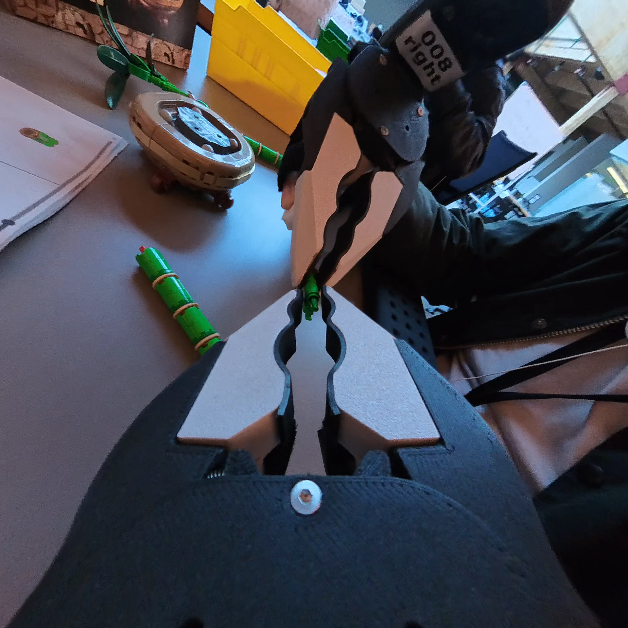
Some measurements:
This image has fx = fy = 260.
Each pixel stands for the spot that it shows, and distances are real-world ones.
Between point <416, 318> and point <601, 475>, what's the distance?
approximately 20.2 centimetres
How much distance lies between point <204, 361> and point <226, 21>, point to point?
approximately 52.4 centimetres
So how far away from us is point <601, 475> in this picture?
approximately 21.9 centimetres
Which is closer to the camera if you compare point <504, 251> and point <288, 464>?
point <288, 464>
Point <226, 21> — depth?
approximately 37.3 centimetres
